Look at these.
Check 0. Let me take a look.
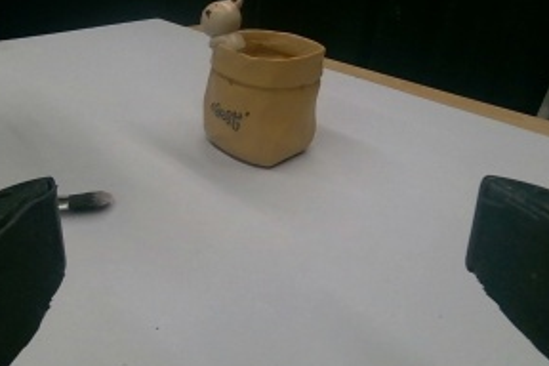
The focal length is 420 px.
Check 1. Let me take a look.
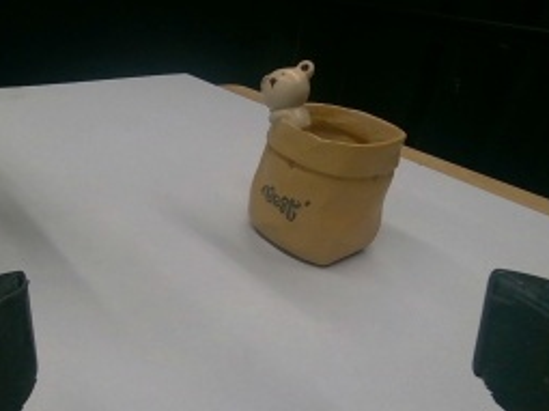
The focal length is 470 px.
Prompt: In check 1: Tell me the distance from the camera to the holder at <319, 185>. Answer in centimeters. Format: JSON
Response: {"result_cm": 26}

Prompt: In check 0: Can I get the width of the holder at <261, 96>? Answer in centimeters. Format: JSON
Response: {"result_cm": 8}

